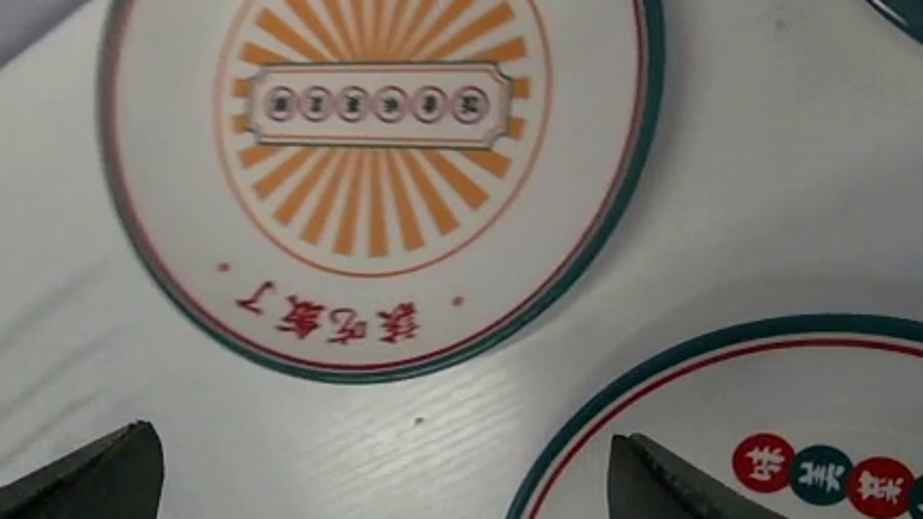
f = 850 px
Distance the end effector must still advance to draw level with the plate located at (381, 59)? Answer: Roughly 184mm ahead of the tips.
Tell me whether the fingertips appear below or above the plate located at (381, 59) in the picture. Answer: In the picture, the fingertips are below the plate located at (381, 59).
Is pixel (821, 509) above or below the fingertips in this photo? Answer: In the photo, pixel (821, 509) is below the fingertips.
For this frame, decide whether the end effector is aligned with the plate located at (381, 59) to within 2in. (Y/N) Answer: Y
